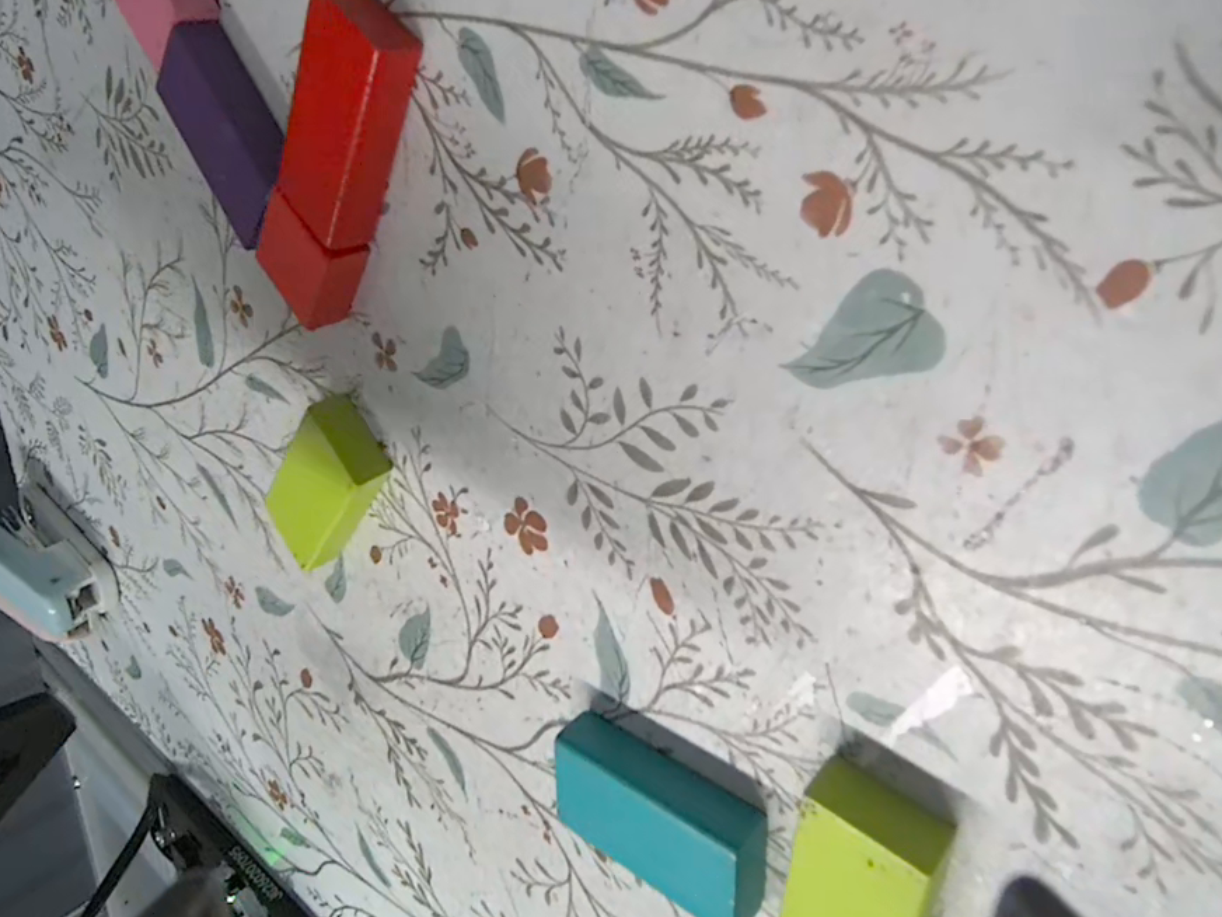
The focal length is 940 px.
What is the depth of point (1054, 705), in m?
0.177
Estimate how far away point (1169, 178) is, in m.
0.141
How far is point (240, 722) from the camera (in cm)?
45.6
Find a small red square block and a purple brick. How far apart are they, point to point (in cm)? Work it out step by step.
Small red square block: at (316, 276), depth ≈ 27.3 cm
Purple brick: at (213, 101), depth ≈ 28.3 cm
Difference in the image plane ≈ 6.0 cm
Depth difference = 28.3 - 27.3 = 1.0 cm
Total distance = sqrt(difference in the image plane^2 + depth difference^2) = sqrt(6.0^2 + 1.0^2) = 6.1 cm
